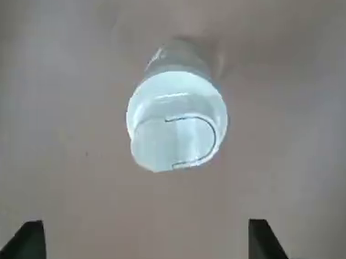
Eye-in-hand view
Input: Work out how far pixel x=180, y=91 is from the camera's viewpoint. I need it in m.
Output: Around 0.198 metres
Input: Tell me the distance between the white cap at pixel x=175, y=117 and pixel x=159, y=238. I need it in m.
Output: Around 0.359 metres
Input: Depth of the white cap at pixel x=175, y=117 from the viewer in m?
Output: Around 0.177 metres
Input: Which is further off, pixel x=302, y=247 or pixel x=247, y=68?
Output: Pixel x=302, y=247
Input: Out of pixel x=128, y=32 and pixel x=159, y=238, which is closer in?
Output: Pixel x=128, y=32
